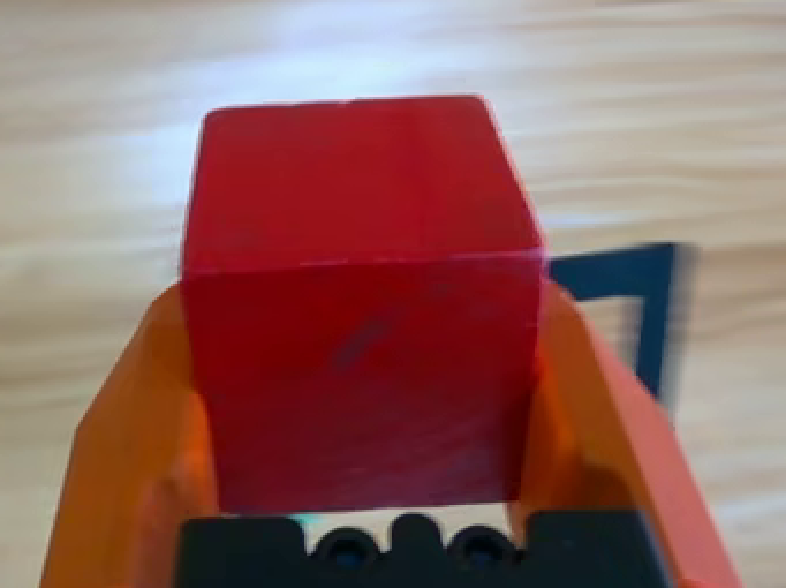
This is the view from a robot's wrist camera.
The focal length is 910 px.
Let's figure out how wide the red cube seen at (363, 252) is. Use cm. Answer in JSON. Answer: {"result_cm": 3.9}
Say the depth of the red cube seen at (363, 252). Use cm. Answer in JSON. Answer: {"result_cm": 9.9}
